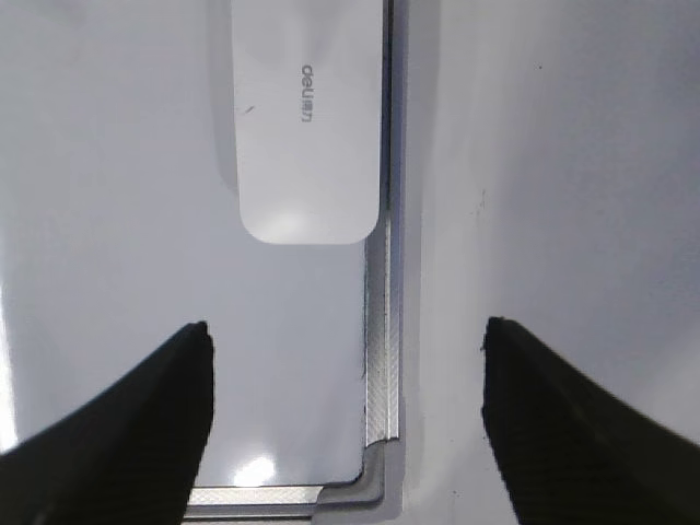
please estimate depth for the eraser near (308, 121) 23.6cm.
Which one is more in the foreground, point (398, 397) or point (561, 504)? Point (561, 504).
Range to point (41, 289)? 27.4cm.
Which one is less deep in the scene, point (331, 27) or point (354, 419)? Point (331, 27).
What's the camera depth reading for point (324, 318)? 27.8cm.
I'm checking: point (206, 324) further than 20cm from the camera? Yes.
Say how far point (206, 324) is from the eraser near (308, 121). 11.8cm.
